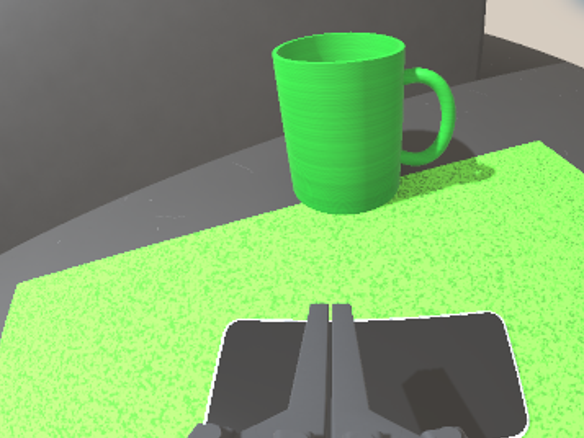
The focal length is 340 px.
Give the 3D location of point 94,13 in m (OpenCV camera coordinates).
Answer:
(-0.295, -0.289, 0.380)

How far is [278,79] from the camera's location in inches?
8.00

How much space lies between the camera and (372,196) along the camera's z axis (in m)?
0.23

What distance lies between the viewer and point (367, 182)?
0.738ft

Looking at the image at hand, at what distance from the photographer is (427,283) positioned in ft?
0.62

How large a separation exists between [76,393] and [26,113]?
1.513 ft

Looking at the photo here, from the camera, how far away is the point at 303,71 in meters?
0.18

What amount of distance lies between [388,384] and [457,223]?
12.9 centimetres

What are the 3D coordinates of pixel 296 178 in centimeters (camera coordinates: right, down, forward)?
(0.3, -2.9, 24.8)

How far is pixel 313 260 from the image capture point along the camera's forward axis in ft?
0.71

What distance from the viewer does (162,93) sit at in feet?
1.65

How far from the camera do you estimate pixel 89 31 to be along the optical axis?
0.39 meters

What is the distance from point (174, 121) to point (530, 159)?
0.51 metres

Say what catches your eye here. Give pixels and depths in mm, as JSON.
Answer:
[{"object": "mug", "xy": [350, 118], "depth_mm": 193}, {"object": "phone", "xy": [398, 373], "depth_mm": 144}]

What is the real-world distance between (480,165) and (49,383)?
1.199 feet
